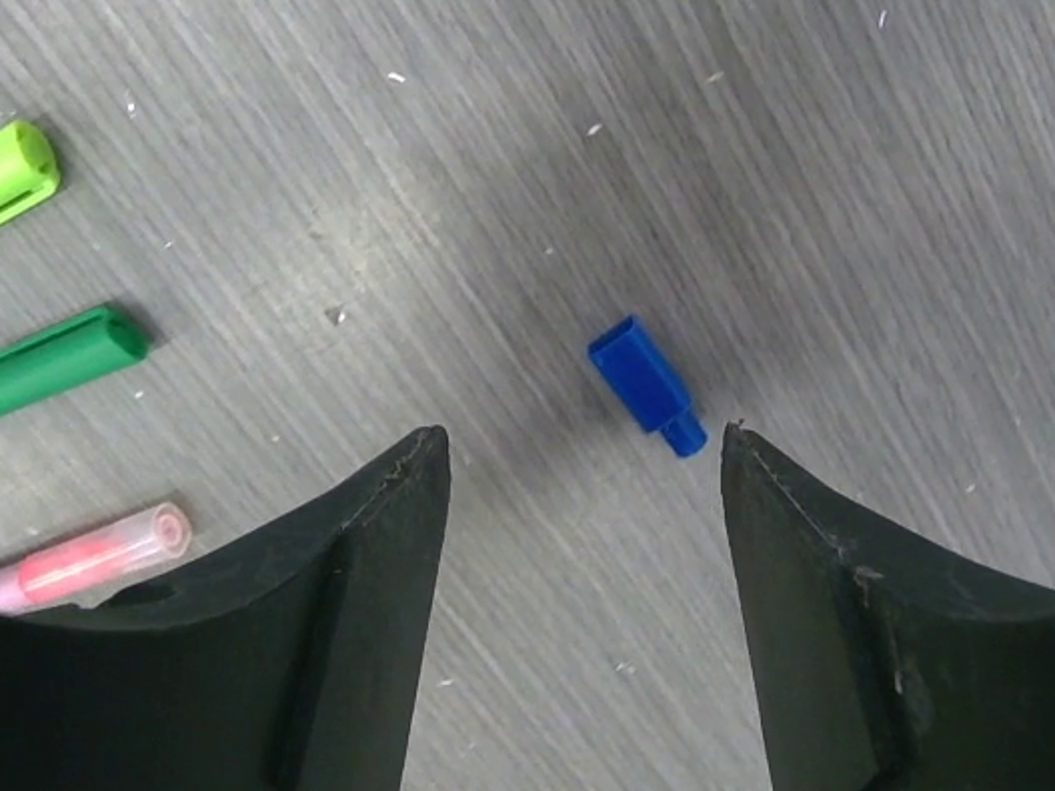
the blue cap len: 3 centimeters.
